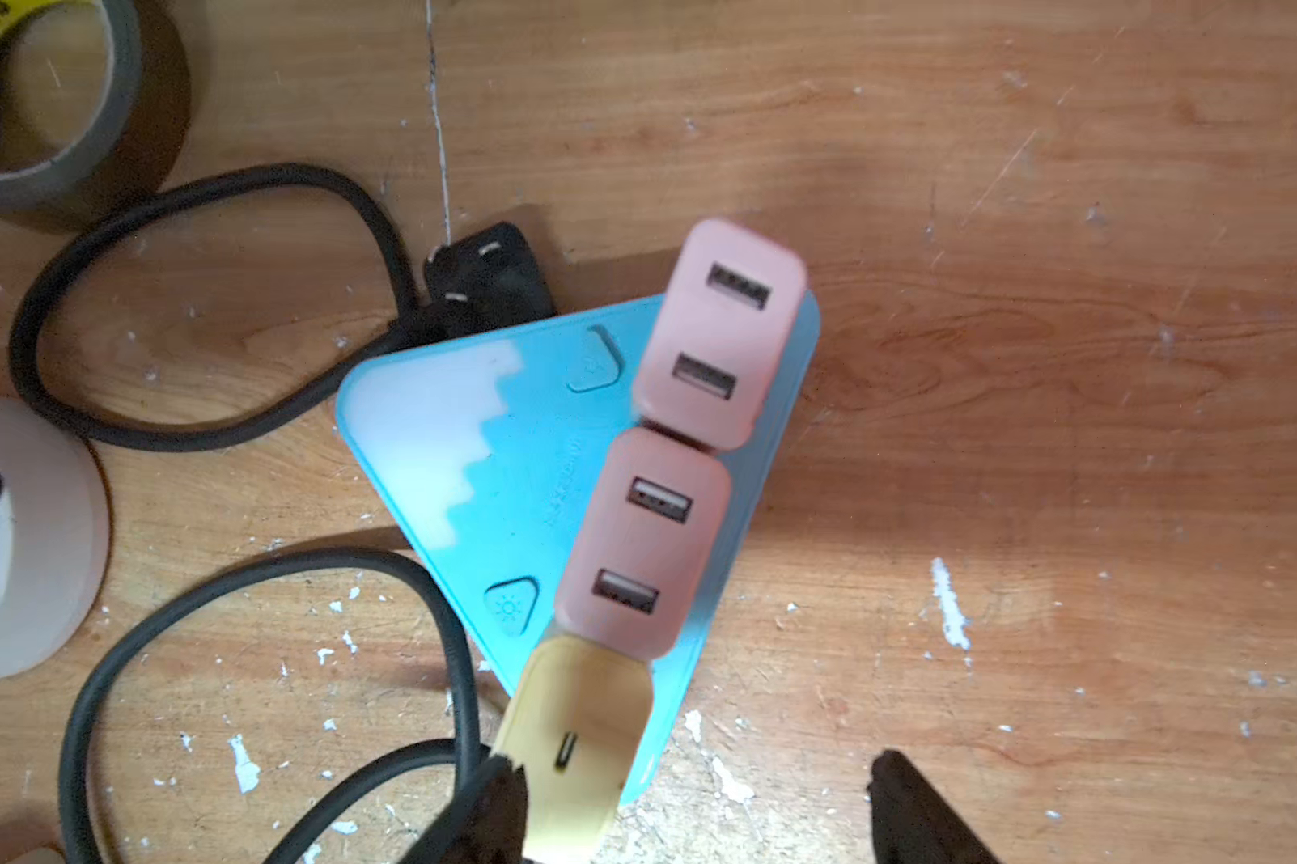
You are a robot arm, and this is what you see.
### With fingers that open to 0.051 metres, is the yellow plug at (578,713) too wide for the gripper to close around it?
no

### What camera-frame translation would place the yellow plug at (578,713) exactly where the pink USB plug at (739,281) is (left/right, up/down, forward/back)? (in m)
right by 0.031 metres, up by 0.078 metres, forward by 0.004 metres

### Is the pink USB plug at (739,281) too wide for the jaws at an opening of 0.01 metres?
yes

